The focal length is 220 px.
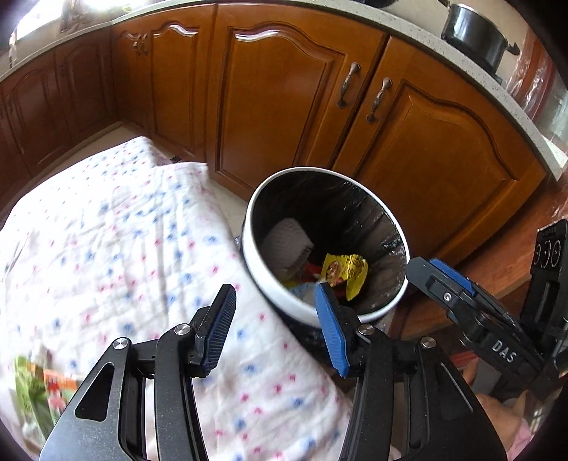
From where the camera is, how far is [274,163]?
614 mm

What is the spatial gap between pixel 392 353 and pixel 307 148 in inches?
20.81

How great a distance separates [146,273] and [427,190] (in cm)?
53.3

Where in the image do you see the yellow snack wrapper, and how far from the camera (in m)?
(346,271), 0.266 m

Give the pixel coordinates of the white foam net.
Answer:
(289,241)

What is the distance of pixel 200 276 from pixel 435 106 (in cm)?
48.0

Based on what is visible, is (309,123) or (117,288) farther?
(309,123)

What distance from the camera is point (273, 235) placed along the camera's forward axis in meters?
0.308

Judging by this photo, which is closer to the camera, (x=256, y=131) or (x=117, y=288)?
(x=117, y=288)

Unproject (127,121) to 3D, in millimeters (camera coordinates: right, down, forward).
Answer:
(-872, -672, 974)

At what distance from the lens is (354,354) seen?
6.8 cm

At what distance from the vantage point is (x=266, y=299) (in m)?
0.195

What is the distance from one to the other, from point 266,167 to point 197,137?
1.048ft

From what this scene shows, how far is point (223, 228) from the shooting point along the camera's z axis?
0.765 feet

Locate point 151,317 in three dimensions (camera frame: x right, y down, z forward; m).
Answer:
(-0.106, 0.074, 0.160)

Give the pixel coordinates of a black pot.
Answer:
(474,34)

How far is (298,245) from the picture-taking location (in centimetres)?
31.4

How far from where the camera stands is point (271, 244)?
305mm

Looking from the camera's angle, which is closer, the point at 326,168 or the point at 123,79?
the point at 326,168

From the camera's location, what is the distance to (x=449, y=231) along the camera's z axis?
1.350 feet

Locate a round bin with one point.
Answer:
[369,312]
